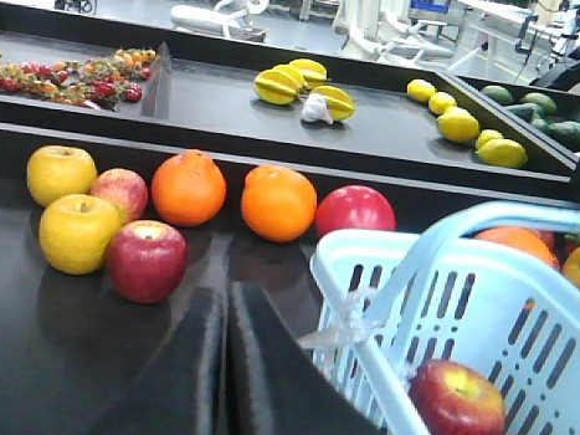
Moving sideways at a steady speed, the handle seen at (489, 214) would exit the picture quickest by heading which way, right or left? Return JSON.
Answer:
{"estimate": "right"}
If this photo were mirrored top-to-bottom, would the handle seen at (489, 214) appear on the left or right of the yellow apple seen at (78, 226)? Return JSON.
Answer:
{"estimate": "right"}
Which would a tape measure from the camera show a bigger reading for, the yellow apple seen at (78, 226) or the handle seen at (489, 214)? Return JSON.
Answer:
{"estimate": "the yellow apple"}
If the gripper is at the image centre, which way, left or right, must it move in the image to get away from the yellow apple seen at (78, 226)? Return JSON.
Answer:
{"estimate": "right"}
